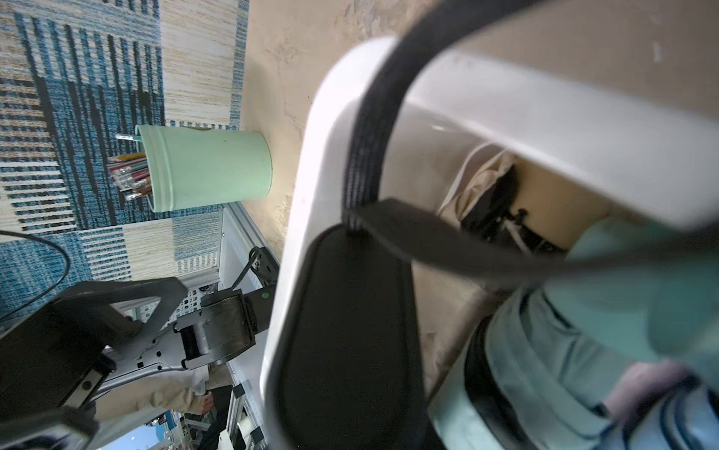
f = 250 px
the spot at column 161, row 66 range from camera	0.414 meters.
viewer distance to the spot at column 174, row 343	0.326 meters.
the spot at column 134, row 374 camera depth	0.314 meters.
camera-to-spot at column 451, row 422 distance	0.101 meters.
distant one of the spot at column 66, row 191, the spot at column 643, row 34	The spot at column 66, row 191.
